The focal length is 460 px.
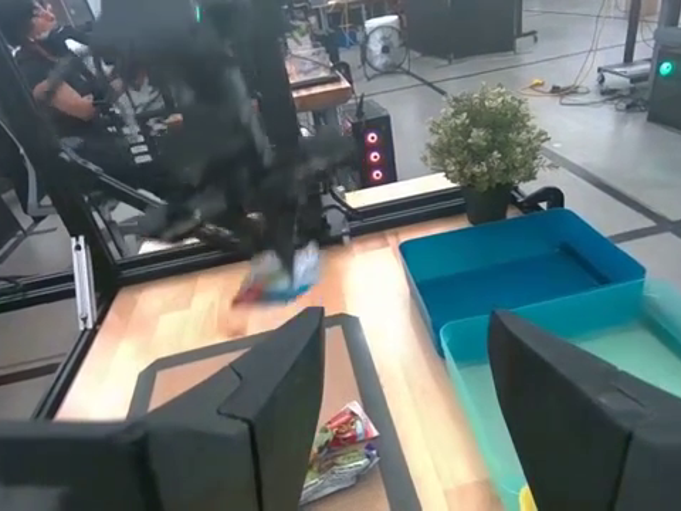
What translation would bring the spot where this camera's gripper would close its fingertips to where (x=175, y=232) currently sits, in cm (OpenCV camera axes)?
(-14.6, -3.6, 26.0)

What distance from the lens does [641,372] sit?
46.0 centimetres

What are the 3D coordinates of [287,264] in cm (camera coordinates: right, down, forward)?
(-4.0, 0.7, 35.1)

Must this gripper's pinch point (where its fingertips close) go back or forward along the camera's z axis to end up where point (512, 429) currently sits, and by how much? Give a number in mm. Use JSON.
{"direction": "back", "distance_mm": 19}

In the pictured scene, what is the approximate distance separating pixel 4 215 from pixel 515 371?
4.17 metres

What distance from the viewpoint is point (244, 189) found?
0.35m

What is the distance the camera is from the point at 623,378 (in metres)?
0.07

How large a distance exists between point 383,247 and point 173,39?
0.52m

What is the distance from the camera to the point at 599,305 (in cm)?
49.1

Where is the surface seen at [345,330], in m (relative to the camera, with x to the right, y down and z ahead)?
(0.007, 0.098, 0.610)

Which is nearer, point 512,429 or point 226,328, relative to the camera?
point 512,429

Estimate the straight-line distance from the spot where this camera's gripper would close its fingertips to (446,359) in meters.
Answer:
0.40

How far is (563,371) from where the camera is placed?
0.07 metres

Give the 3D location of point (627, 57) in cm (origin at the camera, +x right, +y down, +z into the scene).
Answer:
(261.0, -179.9, 396.8)

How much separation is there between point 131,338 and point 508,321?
686 mm

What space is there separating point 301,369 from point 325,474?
14.96 inches

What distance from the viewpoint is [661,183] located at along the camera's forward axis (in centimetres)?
240.4

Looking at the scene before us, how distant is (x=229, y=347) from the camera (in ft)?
2.04

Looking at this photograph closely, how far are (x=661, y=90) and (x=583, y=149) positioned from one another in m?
0.81

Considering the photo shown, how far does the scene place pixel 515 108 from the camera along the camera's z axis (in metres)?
0.65

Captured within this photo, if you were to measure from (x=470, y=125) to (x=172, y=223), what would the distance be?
46.7cm

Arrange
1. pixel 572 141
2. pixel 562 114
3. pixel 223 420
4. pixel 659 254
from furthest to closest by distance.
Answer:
pixel 562 114 → pixel 572 141 → pixel 659 254 → pixel 223 420

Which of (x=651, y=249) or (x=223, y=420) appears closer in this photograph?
(x=223, y=420)

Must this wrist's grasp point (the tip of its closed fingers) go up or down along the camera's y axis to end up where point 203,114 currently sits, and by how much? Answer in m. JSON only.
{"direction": "up", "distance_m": 0.112}

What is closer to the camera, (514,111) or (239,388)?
(239,388)

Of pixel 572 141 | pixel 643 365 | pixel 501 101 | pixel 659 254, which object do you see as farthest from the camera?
pixel 572 141

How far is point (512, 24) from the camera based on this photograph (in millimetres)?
5187
